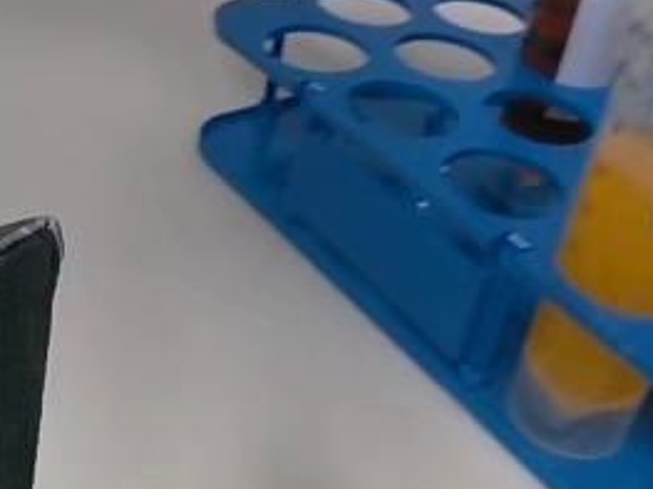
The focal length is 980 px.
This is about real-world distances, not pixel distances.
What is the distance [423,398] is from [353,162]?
0.057 m

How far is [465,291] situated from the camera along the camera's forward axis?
217 millimetres

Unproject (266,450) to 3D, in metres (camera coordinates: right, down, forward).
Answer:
(-0.013, 0.044, 0.210)

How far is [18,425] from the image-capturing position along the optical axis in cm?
8.6

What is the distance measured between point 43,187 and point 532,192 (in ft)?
0.427

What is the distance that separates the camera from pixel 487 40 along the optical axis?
28.1 cm

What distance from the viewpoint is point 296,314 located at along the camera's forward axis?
0.805ft

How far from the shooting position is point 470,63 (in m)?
0.284

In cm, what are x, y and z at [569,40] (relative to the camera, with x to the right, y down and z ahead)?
(6.4, -5.3, 25.9)

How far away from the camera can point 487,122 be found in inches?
9.55

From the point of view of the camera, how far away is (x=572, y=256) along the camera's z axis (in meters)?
0.197

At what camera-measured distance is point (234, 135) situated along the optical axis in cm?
29.2

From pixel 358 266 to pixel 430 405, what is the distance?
0.038 metres

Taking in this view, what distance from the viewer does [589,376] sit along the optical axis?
20.3 cm

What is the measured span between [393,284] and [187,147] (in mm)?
91

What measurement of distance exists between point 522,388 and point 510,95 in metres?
0.084

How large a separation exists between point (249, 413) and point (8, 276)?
0.137 metres

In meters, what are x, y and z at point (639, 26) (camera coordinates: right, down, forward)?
(0.055, -0.038, 0.174)
